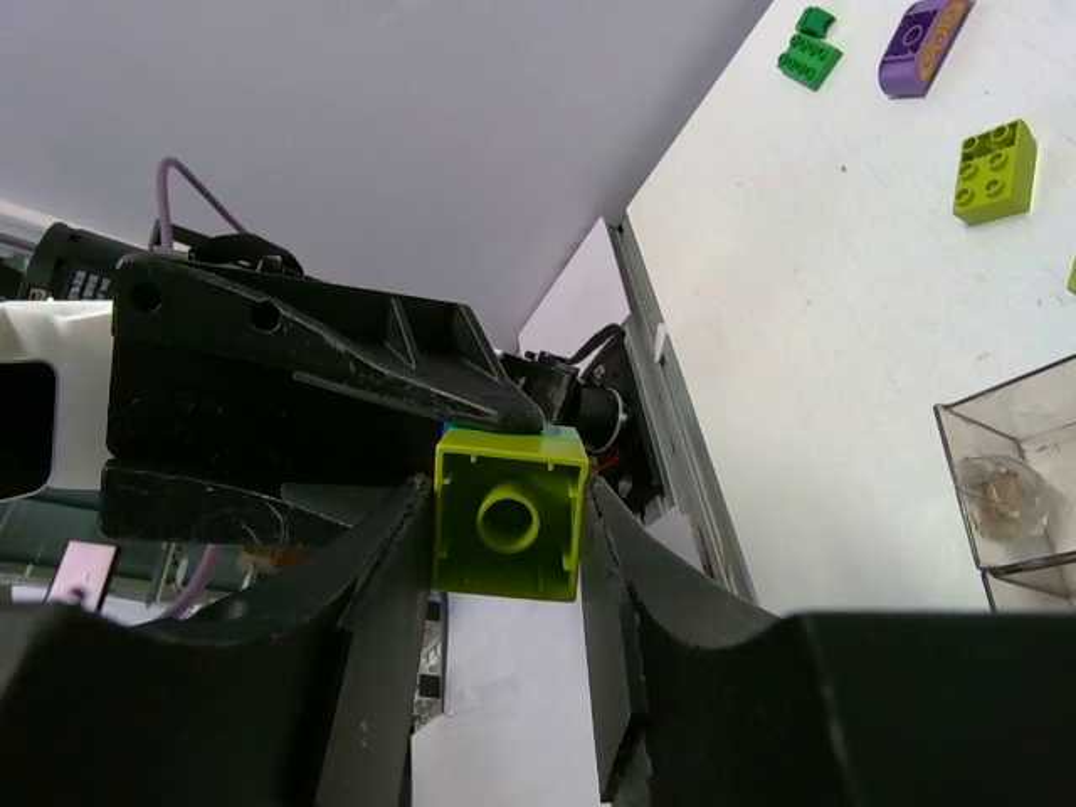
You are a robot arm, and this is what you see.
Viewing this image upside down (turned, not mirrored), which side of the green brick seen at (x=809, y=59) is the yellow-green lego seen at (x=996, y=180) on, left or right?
left
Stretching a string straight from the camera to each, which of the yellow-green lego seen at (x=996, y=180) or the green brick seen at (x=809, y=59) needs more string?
the green brick
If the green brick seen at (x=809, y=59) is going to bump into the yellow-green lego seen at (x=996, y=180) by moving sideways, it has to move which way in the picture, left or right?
right
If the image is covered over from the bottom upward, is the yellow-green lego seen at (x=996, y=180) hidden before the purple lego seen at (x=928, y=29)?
yes
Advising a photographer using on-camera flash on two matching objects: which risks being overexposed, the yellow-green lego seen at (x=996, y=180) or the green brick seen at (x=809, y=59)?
the yellow-green lego
